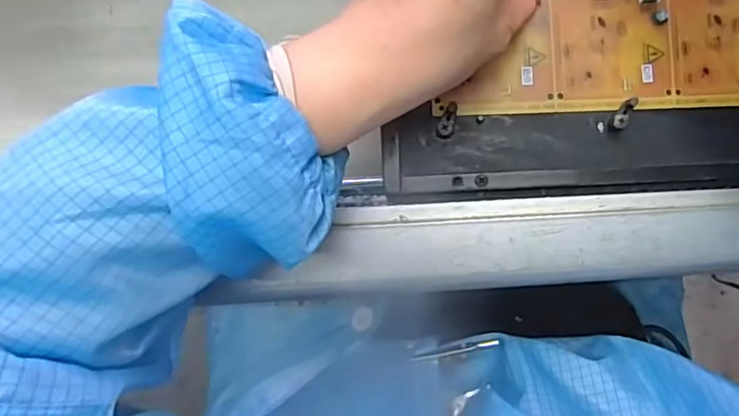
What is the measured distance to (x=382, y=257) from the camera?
0.318 meters

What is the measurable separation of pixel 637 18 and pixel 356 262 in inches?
8.41

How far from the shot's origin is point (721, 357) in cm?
103.1

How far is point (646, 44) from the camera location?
30.3 cm

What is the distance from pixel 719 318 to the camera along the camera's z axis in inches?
39.84

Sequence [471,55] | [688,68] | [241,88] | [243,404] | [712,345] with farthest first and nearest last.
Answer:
[712,345]
[243,404]
[688,68]
[471,55]
[241,88]

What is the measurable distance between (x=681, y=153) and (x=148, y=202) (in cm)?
27.2

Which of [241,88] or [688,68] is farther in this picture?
[688,68]

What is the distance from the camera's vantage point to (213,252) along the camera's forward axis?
24.6 centimetres

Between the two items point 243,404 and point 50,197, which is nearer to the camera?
point 50,197

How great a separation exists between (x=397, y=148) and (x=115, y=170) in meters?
0.137

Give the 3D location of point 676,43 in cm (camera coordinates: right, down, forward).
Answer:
(18.1, -9.7, 30.1)

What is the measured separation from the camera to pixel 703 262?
29.3 centimetres

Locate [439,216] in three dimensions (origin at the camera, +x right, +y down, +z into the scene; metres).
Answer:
(0.040, 0.004, 0.317)

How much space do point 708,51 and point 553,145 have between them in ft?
0.359

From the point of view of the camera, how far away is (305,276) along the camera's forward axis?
1.058ft

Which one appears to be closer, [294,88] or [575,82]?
[294,88]

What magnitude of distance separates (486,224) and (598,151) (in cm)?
8.0

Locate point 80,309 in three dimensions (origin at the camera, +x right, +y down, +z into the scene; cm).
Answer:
(-10.1, 3.5, 23.9)

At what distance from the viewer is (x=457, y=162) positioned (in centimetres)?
32.3

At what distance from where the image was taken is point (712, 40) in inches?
11.74

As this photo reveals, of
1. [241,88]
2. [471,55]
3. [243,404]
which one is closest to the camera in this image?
[241,88]
